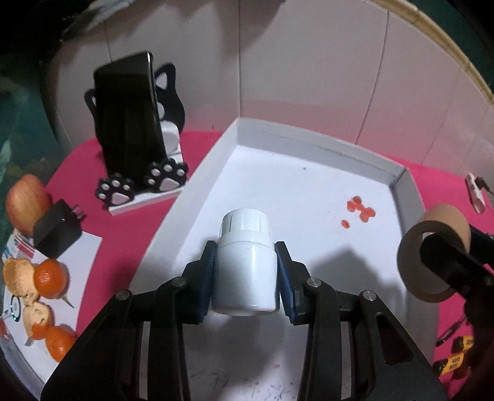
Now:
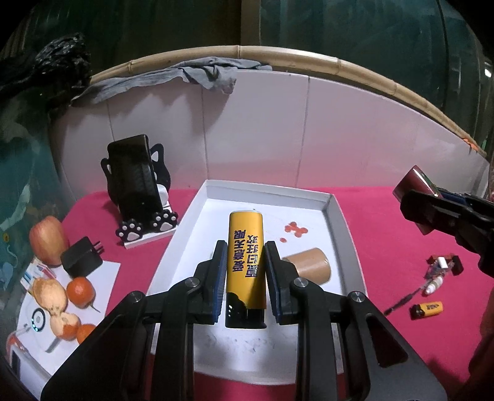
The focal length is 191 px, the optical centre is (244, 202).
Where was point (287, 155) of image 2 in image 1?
[353, 102]
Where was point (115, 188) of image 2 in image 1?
[100, 128]
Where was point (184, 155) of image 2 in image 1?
[208, 84]
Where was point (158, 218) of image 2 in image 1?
[156, 172]
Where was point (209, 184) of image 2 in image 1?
[241, 125]
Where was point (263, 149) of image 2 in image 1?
[323, 87]
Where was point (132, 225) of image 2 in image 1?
[116, 183]
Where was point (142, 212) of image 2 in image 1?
[135, 161]
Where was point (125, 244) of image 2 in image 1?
[110, 209]
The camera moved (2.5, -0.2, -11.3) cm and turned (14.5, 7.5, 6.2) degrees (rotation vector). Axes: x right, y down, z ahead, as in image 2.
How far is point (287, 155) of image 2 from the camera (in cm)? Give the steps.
In image 1: (353, 102)
Lens distortion: too large to triangulate
Depth by eye ≈ 37.9 cm
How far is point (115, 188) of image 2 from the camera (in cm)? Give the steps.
In image 1: (100, 128)
Lens distortion: too large to triangulate
Depth by eye ≈ 25.9 cm
